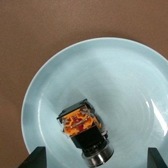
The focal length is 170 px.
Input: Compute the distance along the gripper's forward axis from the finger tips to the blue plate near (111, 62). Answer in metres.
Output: Still 0.033 m.
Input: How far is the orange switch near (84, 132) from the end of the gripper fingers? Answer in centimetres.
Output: roughly 2.8 cm
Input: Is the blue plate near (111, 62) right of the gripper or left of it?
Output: Hmm, right.
